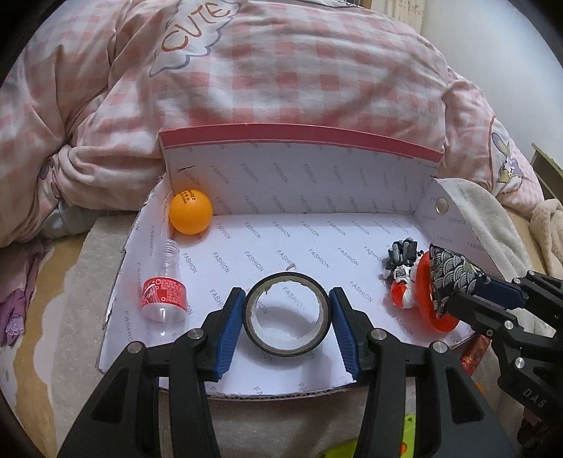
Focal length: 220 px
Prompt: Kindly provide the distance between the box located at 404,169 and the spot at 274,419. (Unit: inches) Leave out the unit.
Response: 9.3

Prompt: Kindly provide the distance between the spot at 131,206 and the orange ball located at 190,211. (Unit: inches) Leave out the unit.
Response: 3.0

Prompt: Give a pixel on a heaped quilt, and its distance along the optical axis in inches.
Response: 281,70, 5.6in

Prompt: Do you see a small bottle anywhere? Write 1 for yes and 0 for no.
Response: 1

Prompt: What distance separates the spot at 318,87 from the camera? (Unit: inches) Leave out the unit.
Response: 6.0

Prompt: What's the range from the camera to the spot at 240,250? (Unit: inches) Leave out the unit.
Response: 7.0

